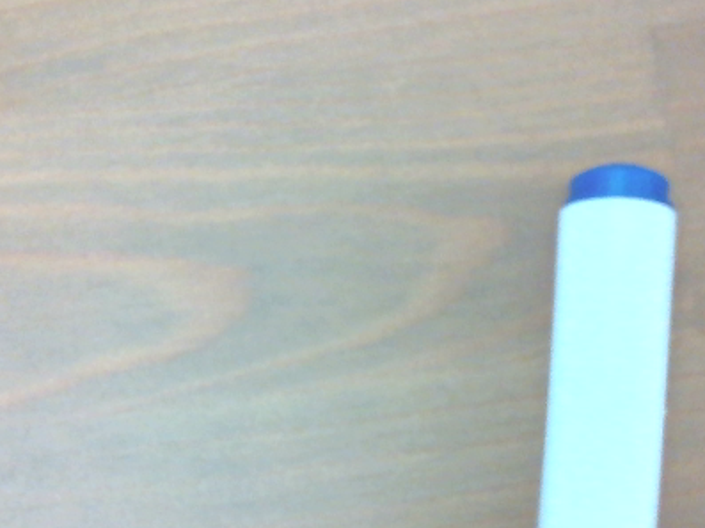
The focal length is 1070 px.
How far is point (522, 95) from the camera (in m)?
0.169
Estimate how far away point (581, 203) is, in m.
0.152
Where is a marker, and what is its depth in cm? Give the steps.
Pixel: (604, 479)
Opposite edges: (542, 479), (659, 487)
Span in the image = √((659 - 542)² + (487 - 479)²) = 117 px
Real span ≈ 1.6 cm
Distance from the camera = focal length · real span / span in the image = 1070 · 1.6 / 117 = 14.6 cm
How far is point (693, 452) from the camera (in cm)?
16.1
